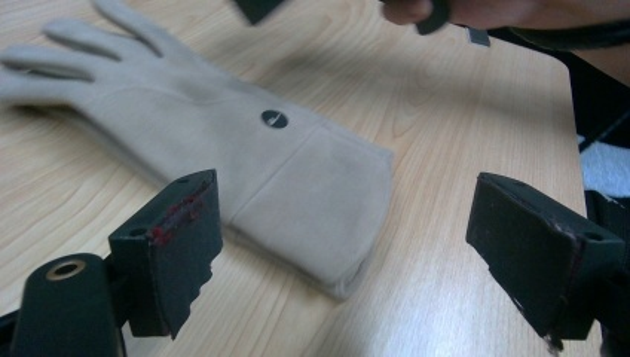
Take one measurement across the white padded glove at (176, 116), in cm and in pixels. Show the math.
Real size ≈ 19.8 cm
Edge pixels: (64, 51), (377, 233)
Apparent size = √((377 - 64)² + (233 - 51)²) = 362 px
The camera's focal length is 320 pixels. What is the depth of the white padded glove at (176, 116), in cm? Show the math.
Depth = focal length × real size / apparent size = 320 × 19.8 / 362 = 17.5 cm
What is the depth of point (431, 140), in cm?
22.5
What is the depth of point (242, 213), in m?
0.149
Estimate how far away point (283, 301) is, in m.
0.140
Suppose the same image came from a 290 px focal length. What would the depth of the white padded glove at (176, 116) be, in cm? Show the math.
Depth = focal length × real size / apparent size = 290 × 19.8 / 362 = 15.9 cm
